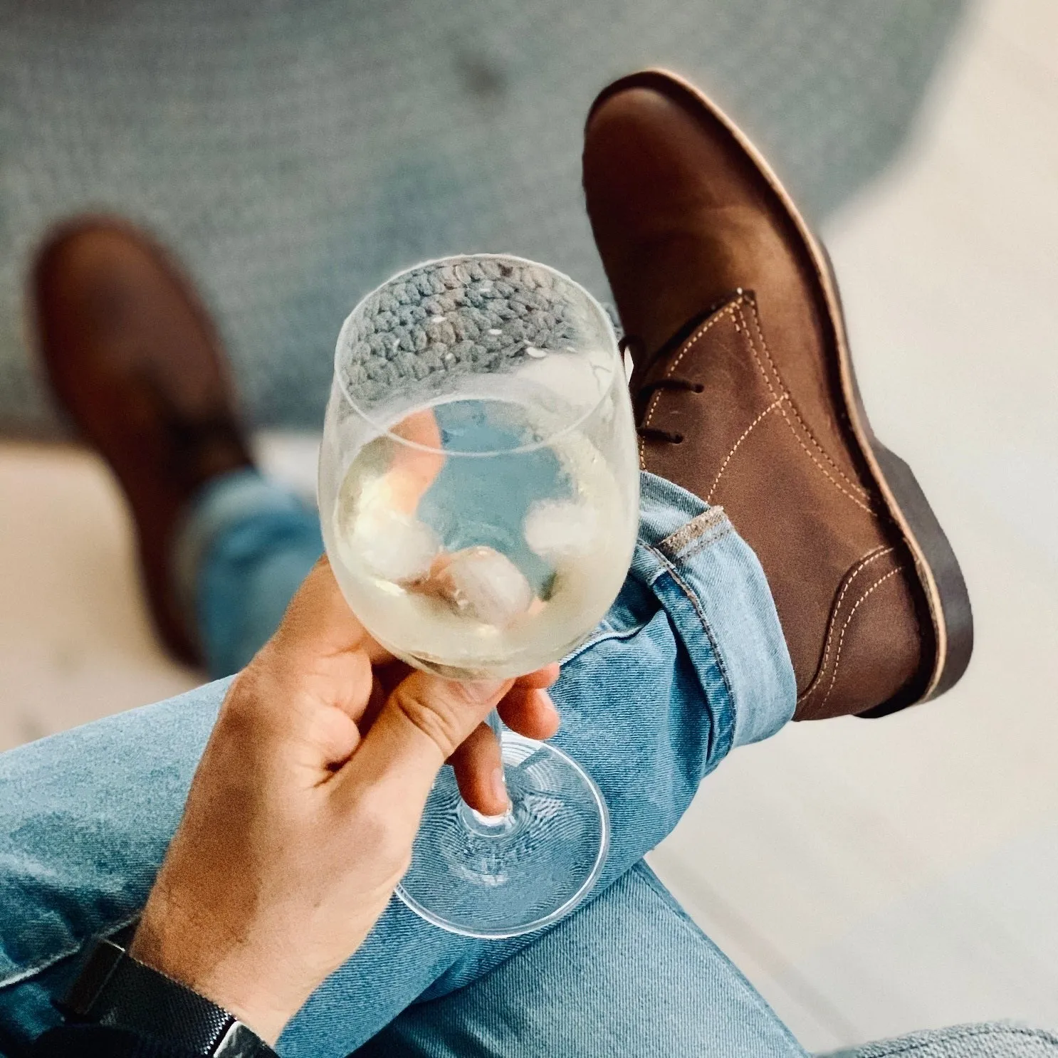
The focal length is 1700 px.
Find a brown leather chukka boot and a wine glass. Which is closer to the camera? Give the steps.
Brown leather chukka boot: pixel (770, 399), depth ≈ 69.4 cm
Wine glass: pixel (483, 545), depth ≈ 46.8 cm
Comparison: 46.8 < 69.4
Answer: wine glass
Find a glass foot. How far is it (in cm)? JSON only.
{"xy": [509, 846], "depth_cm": 62.8}
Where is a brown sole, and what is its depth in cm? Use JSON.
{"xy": [874, 455], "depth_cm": 70.4}
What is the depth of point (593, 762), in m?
0.594
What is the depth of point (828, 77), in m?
0.921
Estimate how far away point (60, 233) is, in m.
0.859
